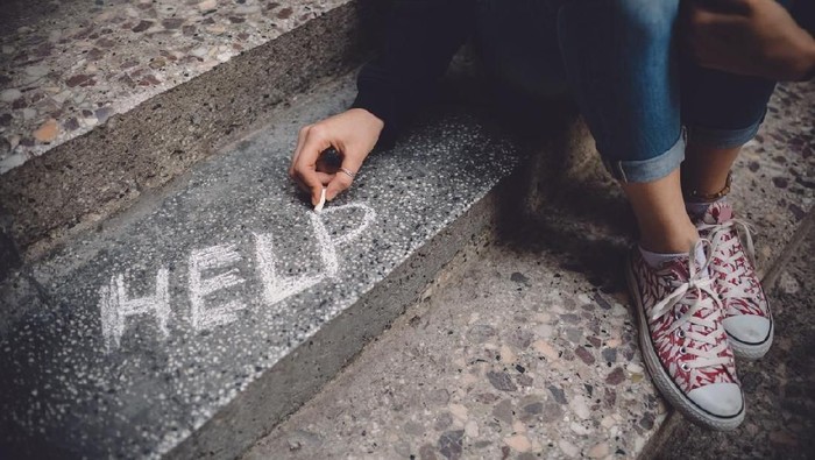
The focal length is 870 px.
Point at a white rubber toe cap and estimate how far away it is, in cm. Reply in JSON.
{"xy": [718, 398], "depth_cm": 110.0}
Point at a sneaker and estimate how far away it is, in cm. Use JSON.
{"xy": [687, 338], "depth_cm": 114.3}
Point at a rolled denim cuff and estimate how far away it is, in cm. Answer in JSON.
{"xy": [647, 165], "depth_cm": 106.4}
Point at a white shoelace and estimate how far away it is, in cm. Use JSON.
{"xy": [693, 308], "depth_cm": 115.2}
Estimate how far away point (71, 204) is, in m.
1.141
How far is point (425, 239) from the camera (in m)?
1.155
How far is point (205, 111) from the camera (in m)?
1.223
